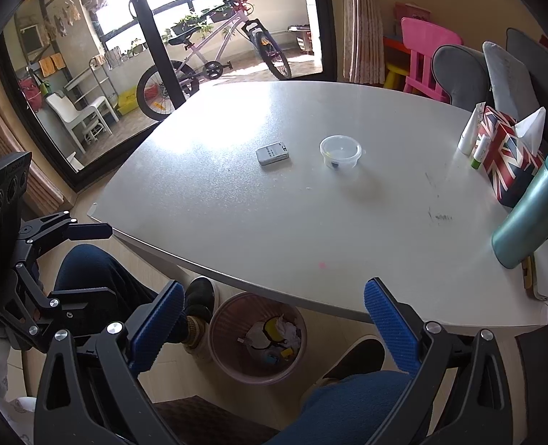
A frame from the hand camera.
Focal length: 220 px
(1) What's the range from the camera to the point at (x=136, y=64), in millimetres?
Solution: 1839 mm
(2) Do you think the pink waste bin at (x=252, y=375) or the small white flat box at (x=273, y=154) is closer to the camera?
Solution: The small white flat box
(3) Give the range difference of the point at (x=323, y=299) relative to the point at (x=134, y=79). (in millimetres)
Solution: -1768 mm
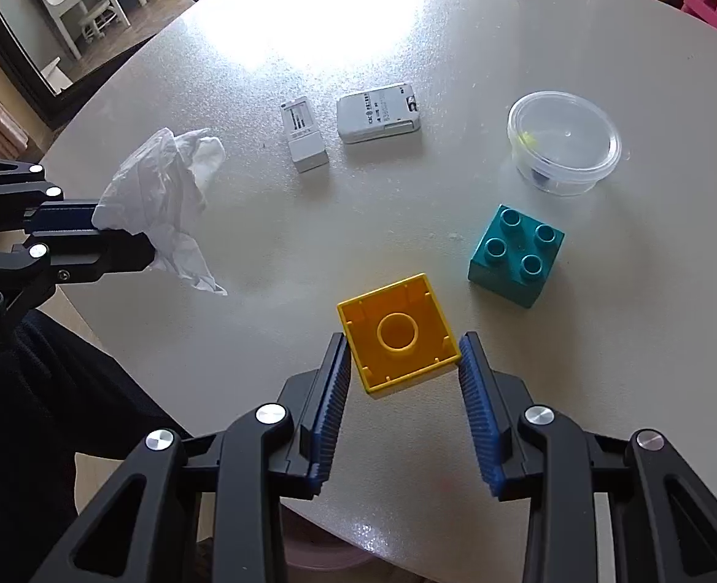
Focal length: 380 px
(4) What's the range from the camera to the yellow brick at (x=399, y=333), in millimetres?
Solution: 121 mm
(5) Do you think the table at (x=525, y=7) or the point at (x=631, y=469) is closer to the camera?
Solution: The point at (x=631, y=469)
